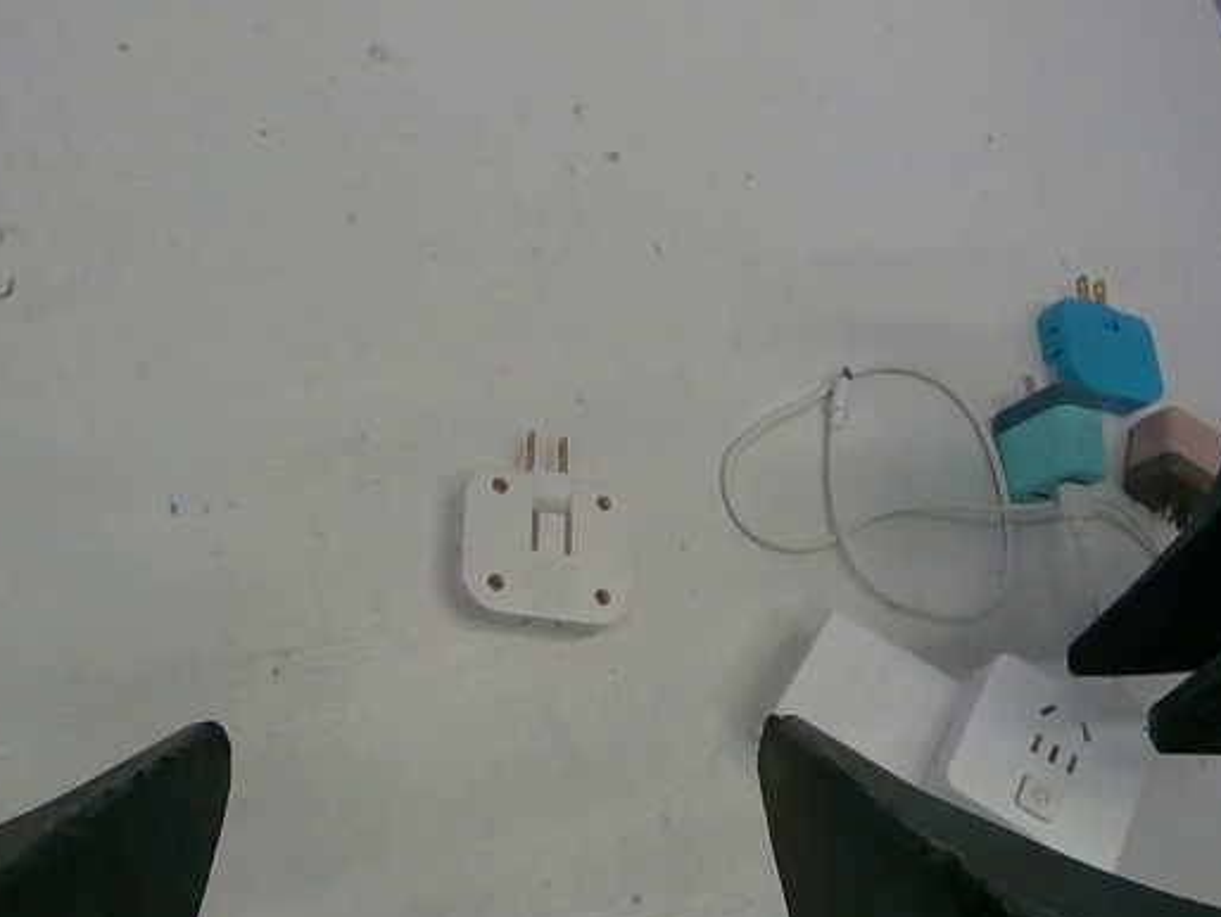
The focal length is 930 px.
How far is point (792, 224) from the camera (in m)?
0.438
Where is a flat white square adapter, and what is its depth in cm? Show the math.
Position in the image: (545, 547)
Edge pixels: (462, 539), (630, 553)
Span in the image = sqrt((630 - 462)^2 + (553 - 539)^2) = 169 px
True span: about 6.2 cm
Distance = focal length * true span / span in the image = 930 * 6.2 / 169 = 34.1 cm
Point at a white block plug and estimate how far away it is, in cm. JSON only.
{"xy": [870, 697], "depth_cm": 33.3}
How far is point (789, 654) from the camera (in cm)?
37.0
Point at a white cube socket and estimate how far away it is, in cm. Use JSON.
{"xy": [1044, 756], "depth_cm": 30.6}
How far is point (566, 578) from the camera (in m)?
0.326
